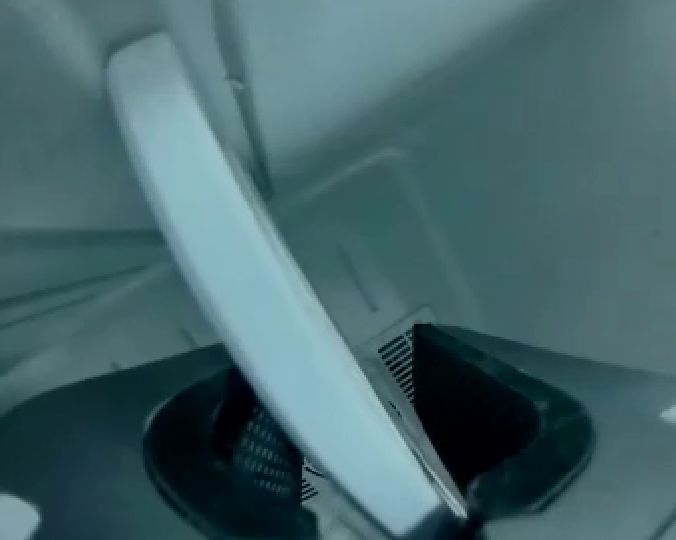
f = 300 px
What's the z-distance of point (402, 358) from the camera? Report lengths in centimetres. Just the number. 22.9
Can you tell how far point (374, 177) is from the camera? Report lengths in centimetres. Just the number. 20.8
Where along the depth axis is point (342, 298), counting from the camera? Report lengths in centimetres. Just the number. 21.9
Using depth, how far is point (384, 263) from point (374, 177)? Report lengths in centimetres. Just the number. 6.3
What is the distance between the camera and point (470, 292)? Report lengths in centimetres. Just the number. 22.1
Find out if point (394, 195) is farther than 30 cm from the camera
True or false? False.
